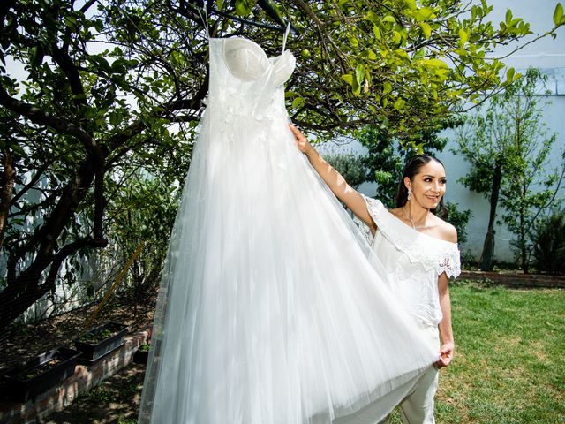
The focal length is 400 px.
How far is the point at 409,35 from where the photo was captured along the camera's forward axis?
2.09 m

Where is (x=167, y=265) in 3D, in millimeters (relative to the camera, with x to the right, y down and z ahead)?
(-447, 207, 1559)

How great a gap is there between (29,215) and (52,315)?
3.92ft

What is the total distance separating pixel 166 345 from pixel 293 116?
8.11ft

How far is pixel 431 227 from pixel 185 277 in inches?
51.6

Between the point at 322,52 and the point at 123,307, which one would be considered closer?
the point at 322,52

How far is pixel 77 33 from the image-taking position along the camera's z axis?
2135 millimetres

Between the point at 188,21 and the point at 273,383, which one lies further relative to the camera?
the point at 188,21

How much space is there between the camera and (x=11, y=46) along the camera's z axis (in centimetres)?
294

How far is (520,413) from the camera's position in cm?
309

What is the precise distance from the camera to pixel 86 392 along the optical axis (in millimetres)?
3242

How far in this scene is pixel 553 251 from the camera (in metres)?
8.23

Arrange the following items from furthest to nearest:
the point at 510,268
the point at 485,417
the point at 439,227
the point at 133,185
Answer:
the point at 510,268 → the point at 133,185 → the point at 485,417 → the point at 439,227

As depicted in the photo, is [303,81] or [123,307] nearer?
[303,81]

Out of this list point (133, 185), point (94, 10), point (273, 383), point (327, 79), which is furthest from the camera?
point (133, 185)

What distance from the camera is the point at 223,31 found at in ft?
9.25

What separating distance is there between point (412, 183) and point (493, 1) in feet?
35.0

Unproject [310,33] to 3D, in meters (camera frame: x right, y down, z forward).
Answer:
(0.20, -1.30, 2.91)

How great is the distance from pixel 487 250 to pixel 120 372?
8.24 metres

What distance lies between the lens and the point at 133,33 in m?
2.79

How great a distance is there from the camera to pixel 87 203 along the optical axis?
2.99 meters

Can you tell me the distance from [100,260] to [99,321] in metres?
0.87

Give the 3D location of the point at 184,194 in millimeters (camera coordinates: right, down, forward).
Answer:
(-386, -67, 1575)
